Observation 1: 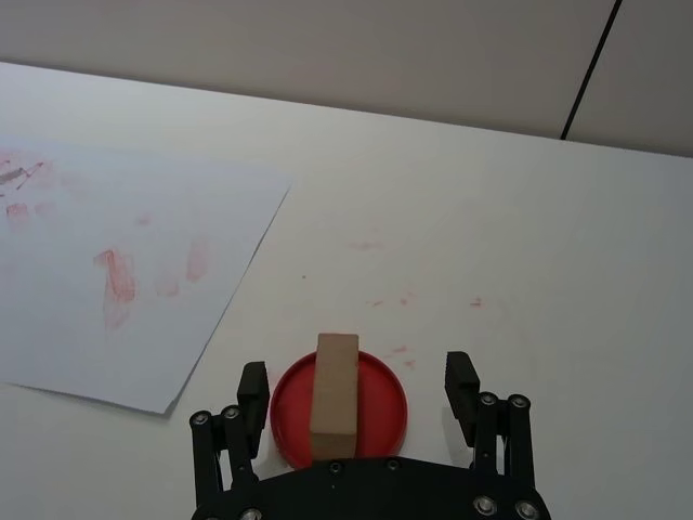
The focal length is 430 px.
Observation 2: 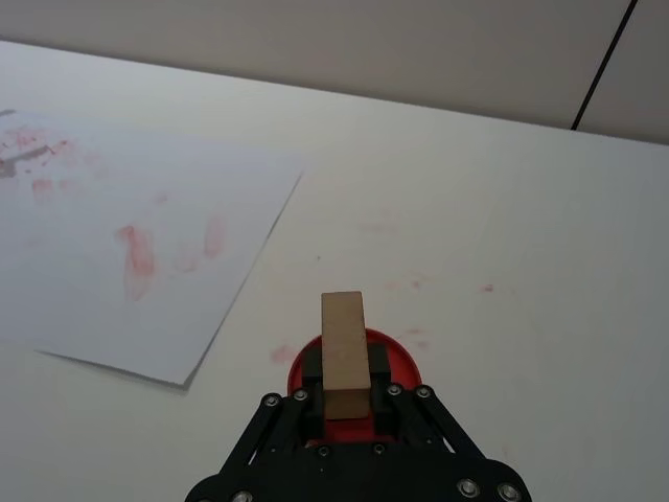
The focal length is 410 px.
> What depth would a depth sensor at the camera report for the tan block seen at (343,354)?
16.1 centimeters
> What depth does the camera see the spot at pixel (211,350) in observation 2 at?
22.5 centimeters
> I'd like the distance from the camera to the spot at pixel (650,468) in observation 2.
19.2 centimeters
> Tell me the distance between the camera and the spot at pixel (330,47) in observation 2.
39.3 centimeters
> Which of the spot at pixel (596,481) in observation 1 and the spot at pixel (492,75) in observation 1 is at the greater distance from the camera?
the spot at pixel (492,75) in observation 1
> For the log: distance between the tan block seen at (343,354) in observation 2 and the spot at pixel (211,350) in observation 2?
9.7 centimeters
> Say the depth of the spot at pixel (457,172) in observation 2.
33.5 centimeters
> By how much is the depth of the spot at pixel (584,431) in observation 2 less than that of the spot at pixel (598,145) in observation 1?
18.2 centimeters
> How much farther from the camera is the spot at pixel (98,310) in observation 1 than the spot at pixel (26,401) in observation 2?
5.1 centimeters
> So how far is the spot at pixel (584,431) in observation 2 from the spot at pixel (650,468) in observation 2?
3.0 centimeters
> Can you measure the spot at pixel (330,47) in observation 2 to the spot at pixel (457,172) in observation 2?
17.8 centimeters
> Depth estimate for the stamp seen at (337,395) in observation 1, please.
18.6 centimeters
